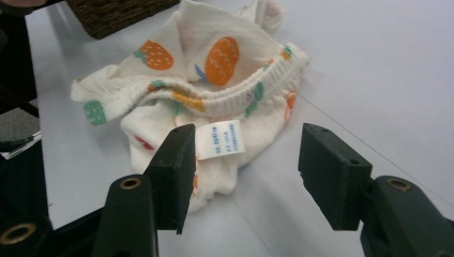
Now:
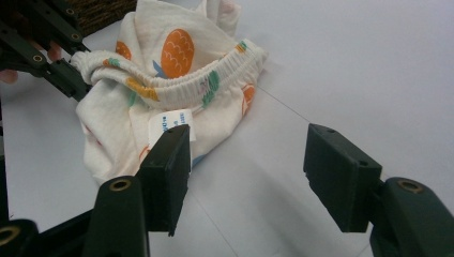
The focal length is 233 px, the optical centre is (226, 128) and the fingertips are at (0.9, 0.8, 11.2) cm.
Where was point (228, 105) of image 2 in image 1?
[270, 113]
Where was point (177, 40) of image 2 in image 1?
[224, 48]
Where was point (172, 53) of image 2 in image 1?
[218, 60]
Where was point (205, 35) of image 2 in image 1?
[251, 42]
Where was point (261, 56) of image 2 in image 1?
[305, 62]
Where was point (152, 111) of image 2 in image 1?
[198, 120]
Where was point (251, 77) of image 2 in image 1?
[294, 84]
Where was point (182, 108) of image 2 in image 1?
[228, 118]
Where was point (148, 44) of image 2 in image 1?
[191, 48]
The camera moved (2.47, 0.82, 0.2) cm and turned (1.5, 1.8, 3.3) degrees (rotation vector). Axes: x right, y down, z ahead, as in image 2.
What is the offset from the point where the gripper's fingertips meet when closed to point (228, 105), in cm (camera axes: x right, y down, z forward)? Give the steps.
In image 1: (270, 113)
Lens distortion: small
Corrected for the turn = (270, 113) rotated by (-1.5, -1.8, -3.3) degrees = (262, 117)
Shift in x = 262 - 228 = 34 px
Pixels from centre = 262 - 226 = 36 px
Depth = (focal length * move right - pixels from centre * move ahead) / shift = (233 * 2.47 - 36 * 0.2) / 34 = (575.51 - 7.2) / 34 = 568.31 / 34 = 16.7 cm
Right of the camera = (x - centre x) * depth / focal length = (228 - 226) * 16.7 / 233 = 0.1 cm
Down from the camera = (y - centre y) * depth / focal length = (105 - 128) * 16.7 / 233 = -1.6 cm
From the fingertips = (right, down, depth) - fingertips = (0.1, -1.6, 16.7) - (0.9, 0.8, 11.2) = (-0.8, -2.4, 5.5) cm
If I closed now, would that point be between the fingertips? no
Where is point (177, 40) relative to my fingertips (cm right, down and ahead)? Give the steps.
In image 1: (224, 48)
Lens distortion: small
Corrected for the turn = (224, 48) rotated by (-1.5, -1.8, -3.3) degrees = (212, 55)
Shift in x = 212 - 177 = 35 px
Pixels from centre = 212 - 226 = -14 px
Depth = (focal length * move right - pixels from centre * move ahead) / shift = (233 * 2.47 - (-14) * 0.2) / 35 = (575.51 - (-2.8)) / 35 = 578.31 / 35 = 16.5 cm
Right of the camera = (x - centre x) * depth / focal length = (177 - 226) * 16.5 / 233 = -3.5 cm
Down from the camera = (y - centre y) * depth / focal length = (40 - 128) * 16.5 / 233 = -6.2 cm
From the fingertips = (right, down, depth) - fingertips = (-3.5, -6.2, 16.5) - (0.9, 0.8, 11.2) = (-4.4, -7.0, 5.3) cm
If I closed now, would that point be between the fingertips? no
